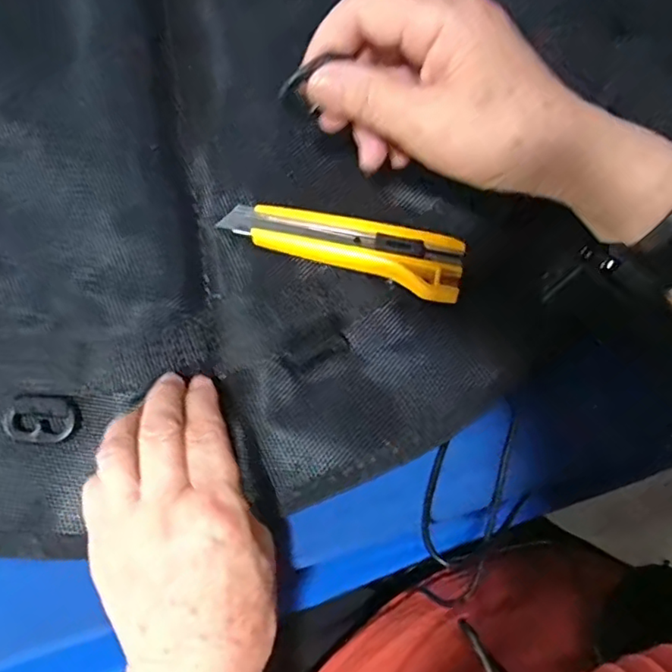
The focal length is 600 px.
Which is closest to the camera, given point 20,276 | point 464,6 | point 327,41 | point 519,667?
point 464,6

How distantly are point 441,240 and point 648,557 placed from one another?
0.990 meters

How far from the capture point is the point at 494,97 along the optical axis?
25.4cm

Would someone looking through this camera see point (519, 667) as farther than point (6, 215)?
No

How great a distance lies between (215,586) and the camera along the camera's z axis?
261 mm

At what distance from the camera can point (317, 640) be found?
38.8 cm

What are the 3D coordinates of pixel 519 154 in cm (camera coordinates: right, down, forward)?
(8.1, -8.0, 26.3)

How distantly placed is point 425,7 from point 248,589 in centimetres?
26.7

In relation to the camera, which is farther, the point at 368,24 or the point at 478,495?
the point at 478,495

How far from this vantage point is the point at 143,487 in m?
0.278

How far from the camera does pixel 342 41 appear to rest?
0.277 meters

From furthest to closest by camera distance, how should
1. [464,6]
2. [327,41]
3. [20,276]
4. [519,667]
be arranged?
[20,276], [519,667], [327,41], [464,6]

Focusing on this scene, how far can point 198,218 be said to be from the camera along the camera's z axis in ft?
1.212

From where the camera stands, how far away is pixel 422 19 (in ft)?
0.840

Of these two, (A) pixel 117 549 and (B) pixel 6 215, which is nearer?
(A) pixel 117 549

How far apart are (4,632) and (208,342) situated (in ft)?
1.386

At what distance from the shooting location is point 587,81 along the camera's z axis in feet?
1.921

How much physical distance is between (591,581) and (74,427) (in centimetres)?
31.8

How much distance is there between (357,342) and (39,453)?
191 millimetres

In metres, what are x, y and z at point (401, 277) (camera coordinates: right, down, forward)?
(0.038, -0.034, 0.343)

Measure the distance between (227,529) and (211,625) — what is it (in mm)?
42

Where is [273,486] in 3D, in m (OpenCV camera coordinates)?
(-0.036, 0.088, 0.347)

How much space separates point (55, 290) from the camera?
35.0cm
